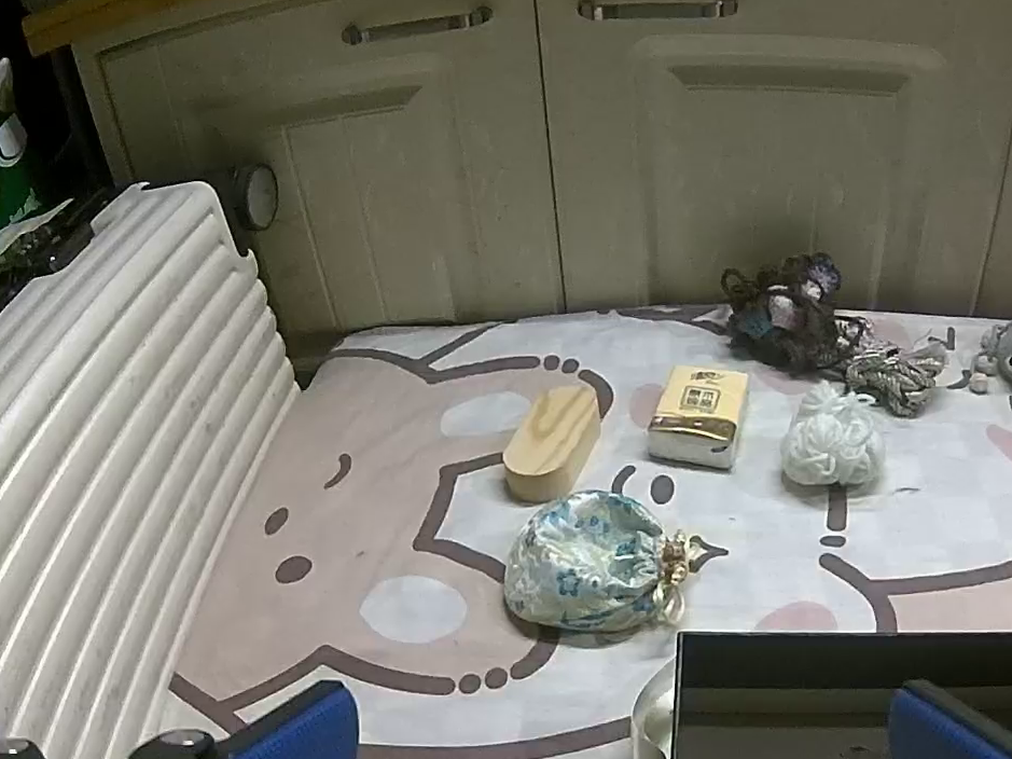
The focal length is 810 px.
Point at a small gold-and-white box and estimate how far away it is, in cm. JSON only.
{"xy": [701, 415], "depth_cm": 52.5}
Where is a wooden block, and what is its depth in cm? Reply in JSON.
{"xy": [553, 442], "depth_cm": 53.0}
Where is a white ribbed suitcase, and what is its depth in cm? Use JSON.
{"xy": [33, 469], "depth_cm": 33.0}
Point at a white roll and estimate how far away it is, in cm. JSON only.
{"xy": [651, 737], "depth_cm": 37.2}
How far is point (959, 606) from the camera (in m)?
0.412
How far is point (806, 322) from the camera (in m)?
0.566
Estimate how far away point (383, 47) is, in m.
0.501
